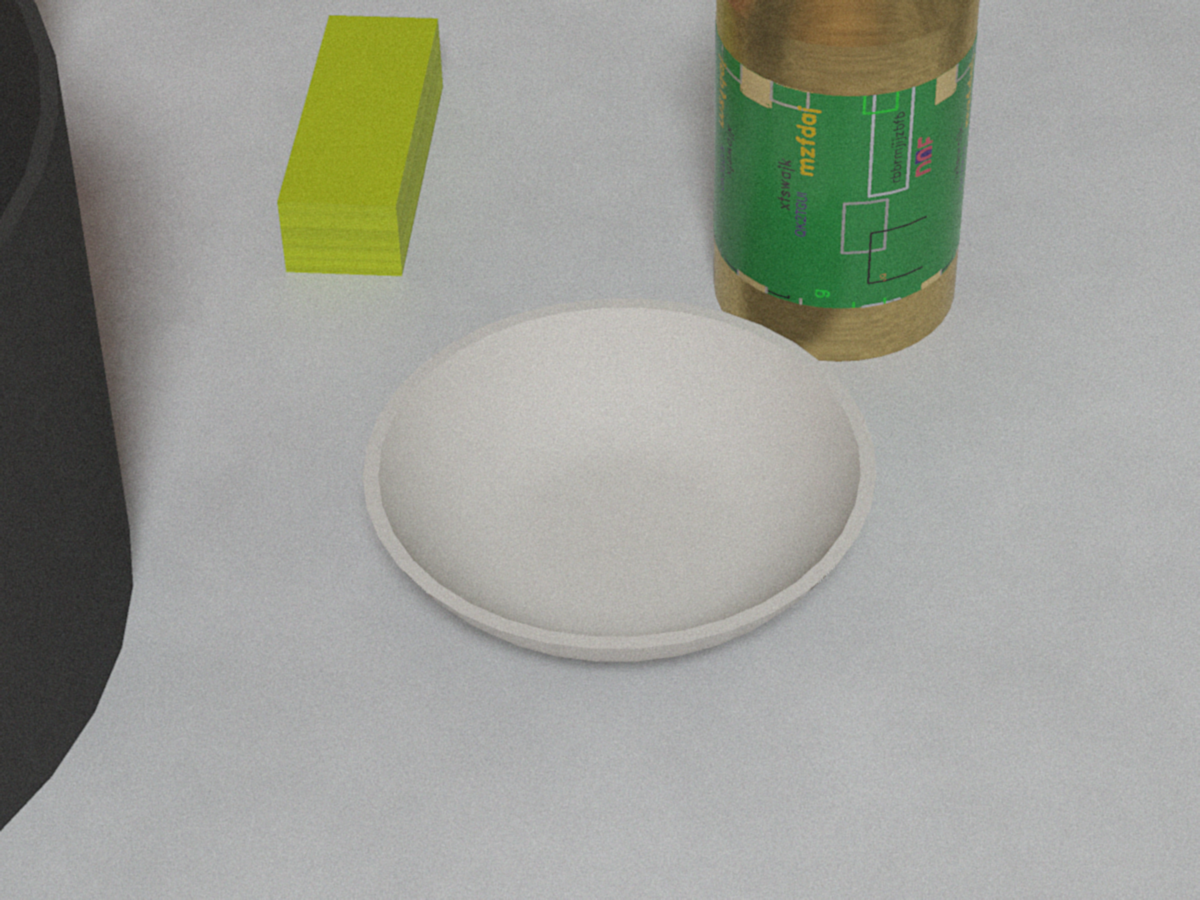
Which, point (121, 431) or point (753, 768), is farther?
point (121, 431)

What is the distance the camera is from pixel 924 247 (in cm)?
57.6

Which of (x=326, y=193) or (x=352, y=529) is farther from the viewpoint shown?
(x=326, y=193)

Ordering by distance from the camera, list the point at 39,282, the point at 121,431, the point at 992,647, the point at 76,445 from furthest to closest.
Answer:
1. the point at 121,431
2. the point at 992,647
3. the point at 76,445
4. the point at 39,282

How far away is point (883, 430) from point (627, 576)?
0.071 meters

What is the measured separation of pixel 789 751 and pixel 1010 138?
200 mm

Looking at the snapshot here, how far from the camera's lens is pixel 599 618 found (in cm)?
53.0

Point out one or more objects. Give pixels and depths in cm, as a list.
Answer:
- block (361, 146): 61.7 cm

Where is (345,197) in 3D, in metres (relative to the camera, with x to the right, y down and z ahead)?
(-0.056, -0.056, 0.604)

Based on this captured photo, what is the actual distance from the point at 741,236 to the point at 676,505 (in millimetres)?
65

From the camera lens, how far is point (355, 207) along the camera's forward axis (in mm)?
602

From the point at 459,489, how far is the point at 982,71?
19.7 cm

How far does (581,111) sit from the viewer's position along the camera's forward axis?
66.0 cm

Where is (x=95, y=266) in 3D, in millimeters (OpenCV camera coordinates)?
(-114, -42, 620)

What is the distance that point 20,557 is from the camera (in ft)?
1.554

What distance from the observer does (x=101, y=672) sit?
52.1cm

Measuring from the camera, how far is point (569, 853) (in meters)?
0.492

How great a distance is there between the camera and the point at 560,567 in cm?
54.0
